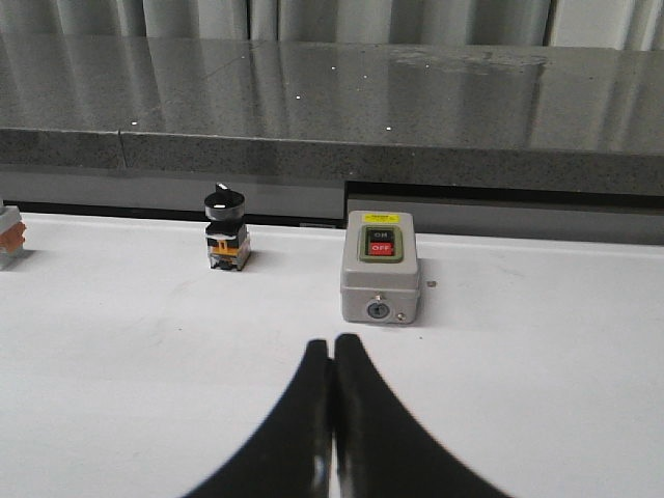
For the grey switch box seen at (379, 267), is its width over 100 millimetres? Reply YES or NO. NO
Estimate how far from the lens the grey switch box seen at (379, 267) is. 375 millimetres
